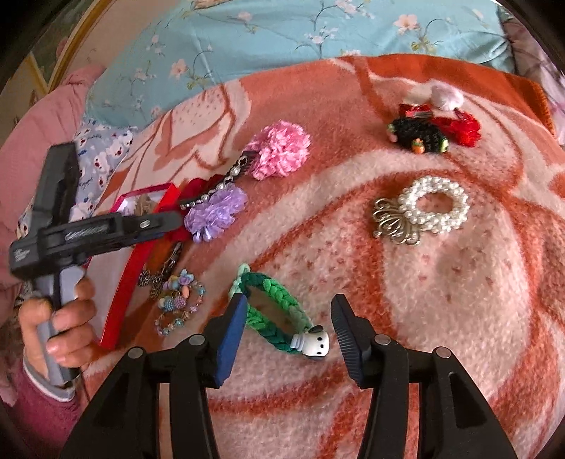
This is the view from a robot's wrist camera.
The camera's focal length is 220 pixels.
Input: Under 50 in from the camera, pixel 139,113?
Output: Yes
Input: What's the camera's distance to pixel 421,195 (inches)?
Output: Pixel 421,195 appears at a camera distance of 6.2 in.
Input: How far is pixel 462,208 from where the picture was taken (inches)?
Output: The camera is separated from pixel 462,208 by 5.3 in.
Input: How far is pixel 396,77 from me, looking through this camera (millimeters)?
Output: The estimated depth of pixel 396,77 from the camera is 284 mm.
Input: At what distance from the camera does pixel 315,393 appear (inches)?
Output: Looking through the camera, pixel 315,393 is about 4.1 in away.
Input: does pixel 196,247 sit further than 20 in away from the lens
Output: No
